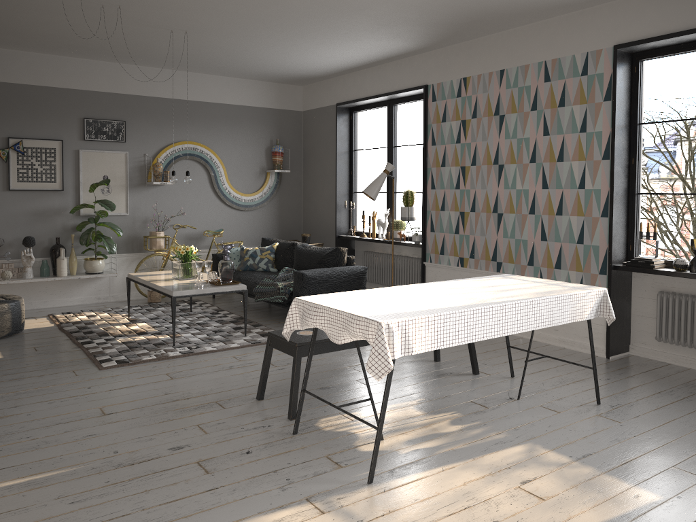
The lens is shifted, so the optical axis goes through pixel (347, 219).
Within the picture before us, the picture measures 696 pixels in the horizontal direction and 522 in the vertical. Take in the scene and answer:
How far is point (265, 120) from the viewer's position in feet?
28.7

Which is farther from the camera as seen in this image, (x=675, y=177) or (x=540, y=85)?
(x=675, y=177)

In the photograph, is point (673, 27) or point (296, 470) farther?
point (673, 27)

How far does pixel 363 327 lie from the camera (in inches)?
114

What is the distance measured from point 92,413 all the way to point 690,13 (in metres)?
5.06

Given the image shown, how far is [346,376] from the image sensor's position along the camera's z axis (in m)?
4.55

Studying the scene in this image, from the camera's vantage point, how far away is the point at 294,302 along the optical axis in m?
3.44

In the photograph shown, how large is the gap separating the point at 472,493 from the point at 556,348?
9.65ft

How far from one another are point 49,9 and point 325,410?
13.9ft

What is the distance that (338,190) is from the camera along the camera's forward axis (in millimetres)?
8364

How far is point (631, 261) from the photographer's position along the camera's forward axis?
16.2 ft

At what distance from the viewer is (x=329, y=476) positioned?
2.94 m

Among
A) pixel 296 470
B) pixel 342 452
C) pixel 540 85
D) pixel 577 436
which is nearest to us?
pixel 296 470

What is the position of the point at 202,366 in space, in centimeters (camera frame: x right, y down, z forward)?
(-115, 117, 478)

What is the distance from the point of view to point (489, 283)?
4036 millimetres

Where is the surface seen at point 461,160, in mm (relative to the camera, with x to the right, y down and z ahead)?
(1222, -635, 6457)

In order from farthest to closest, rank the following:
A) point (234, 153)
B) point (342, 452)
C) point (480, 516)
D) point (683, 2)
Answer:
point (234, 153), point (683, 2), point (342, 452), point (480, 516)

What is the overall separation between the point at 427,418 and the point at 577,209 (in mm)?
2595

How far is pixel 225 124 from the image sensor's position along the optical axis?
8.40 meters

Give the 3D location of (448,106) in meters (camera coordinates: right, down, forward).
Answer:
(1.10, -1.25, 6.61)

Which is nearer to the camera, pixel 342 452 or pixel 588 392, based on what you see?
pixel 342 452

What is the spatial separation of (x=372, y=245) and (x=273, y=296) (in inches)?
89.7

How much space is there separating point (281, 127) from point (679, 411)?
21.3ft
